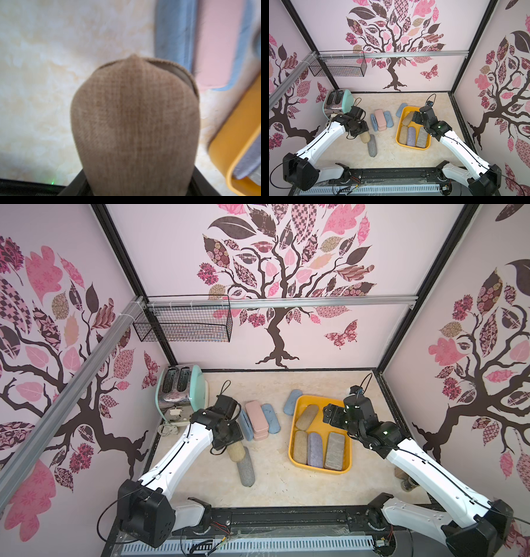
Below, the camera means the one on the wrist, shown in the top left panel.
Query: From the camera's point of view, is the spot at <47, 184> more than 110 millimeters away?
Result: Yep.
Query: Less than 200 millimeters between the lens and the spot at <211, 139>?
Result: Nope.
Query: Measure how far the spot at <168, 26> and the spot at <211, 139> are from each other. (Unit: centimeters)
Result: 27.7 centimeters.
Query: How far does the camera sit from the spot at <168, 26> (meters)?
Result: 0.151 meters.
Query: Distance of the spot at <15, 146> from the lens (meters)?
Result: 0.214 meters.
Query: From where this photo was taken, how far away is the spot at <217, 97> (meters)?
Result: 0.246 meters.
